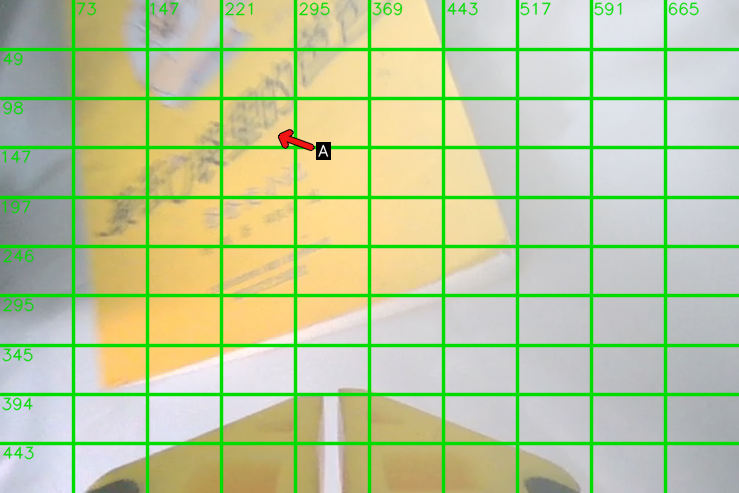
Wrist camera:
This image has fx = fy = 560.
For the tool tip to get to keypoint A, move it 1.4 centimeters to the left, 2.3 centimeters up and 7.8 centimeters forward.
